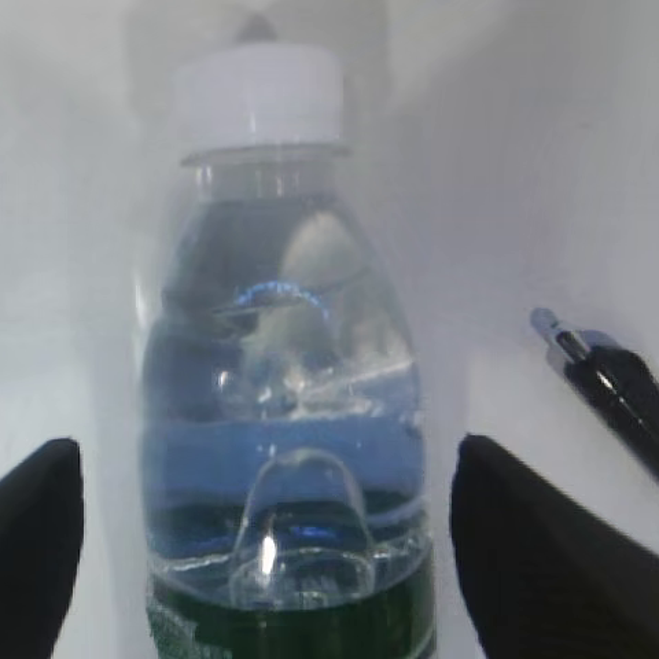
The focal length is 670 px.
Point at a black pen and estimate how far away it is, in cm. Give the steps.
Position in the image: (610, 376)
Edge pixels: (603, 418), (651, 375)
Size in pixels = sqrt((651 - 603)^2 + (418 - 375)^2) = 64 px
Physical size ≈ 1.5 cm
Distance from the camera = focal length * physical size / size in pixels = 670 * 1.5 / 64 = 15.7 cm
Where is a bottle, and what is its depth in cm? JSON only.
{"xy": [290, 549], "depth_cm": 11.6}
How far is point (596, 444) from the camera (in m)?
0.174
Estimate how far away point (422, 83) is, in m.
0.159
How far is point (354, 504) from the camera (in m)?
0.118
